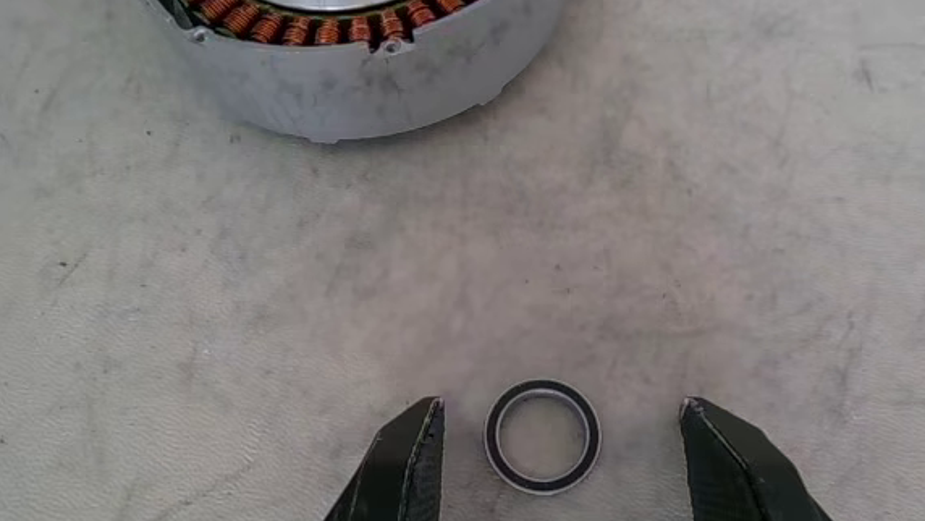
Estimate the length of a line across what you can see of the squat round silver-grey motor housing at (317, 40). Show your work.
Actual span ≈ 7.1 cm
Endpoints: (172, 40), (547, 40)
Span in the image = 547 - 172 = 375 px
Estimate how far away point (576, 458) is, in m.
0.11
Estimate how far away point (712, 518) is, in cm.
8.5
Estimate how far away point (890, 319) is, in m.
0.12
